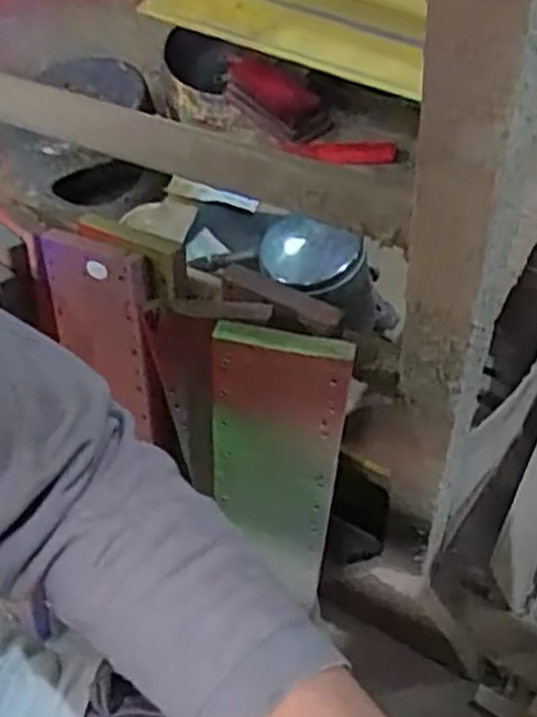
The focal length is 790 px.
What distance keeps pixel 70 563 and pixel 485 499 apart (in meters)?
0.70

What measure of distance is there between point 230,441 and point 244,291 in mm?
115

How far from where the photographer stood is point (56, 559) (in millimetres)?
339

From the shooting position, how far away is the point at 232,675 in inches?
11.49

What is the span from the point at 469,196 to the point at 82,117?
257mm

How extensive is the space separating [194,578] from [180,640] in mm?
24

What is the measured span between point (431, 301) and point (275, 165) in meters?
0.12

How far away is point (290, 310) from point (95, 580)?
0.24 meters

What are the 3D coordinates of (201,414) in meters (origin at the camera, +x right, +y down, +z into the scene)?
(-0.049, 0.041, 0.581)

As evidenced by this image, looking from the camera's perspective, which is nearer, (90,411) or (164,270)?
(90,411)

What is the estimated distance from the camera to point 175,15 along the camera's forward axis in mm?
812

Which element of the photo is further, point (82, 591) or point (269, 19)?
point (269, 19)

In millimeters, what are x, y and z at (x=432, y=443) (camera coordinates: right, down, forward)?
(115, 60, 548)

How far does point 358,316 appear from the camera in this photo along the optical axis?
2.088 feet

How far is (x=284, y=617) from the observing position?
309mm

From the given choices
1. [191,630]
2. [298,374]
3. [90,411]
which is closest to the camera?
[191,630]

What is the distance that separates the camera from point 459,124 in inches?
13.12

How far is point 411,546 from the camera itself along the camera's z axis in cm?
71.7

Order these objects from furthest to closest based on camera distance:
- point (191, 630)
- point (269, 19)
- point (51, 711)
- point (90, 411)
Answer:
point (269, 19)
point (51, 711)
point (90, 411)
point (191, 630)

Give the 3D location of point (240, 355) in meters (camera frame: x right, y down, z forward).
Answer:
(-0.018, -0.001, 0.512)

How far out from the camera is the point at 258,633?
0.30m

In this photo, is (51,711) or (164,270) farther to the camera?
(164,270)

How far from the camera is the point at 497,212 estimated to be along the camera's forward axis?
354 mm
